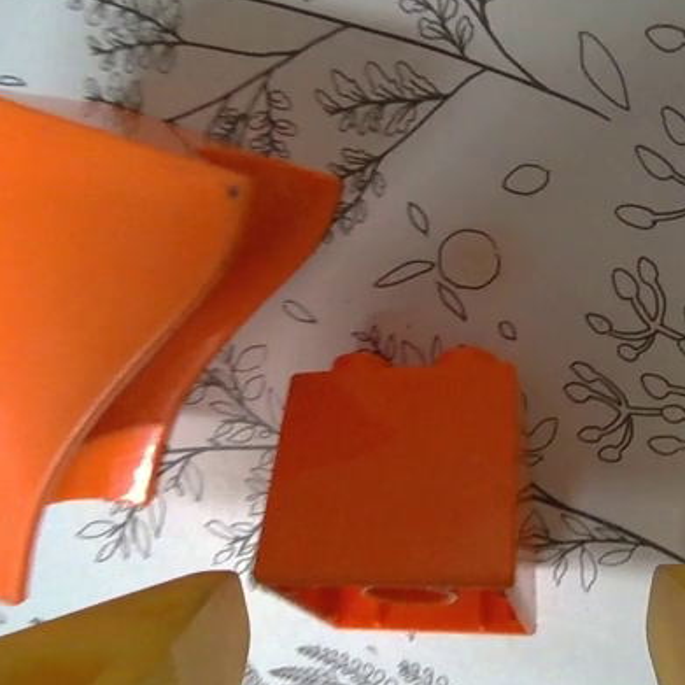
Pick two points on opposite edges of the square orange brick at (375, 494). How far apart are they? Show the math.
Actual size ≈ 3.2 cm
Edge pixels: (268, 498), (521, 489)
Apparent size = √((521 − 268)² + (498 − 489)²) = 253 px
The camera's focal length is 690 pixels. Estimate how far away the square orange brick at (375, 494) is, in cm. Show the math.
Distance = focal length × actual size ÷ apparent size = 690 × 3.2 ÷ 253 = 8.7 cm
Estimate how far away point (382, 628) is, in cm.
10.3
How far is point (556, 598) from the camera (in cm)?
10.9
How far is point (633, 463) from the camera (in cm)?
10.2
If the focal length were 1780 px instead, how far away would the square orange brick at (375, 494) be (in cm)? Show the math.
Distance = focal length × actual size ÷ apparent size = 1780 × 3.2 ÷ 253 = 22.5 cm
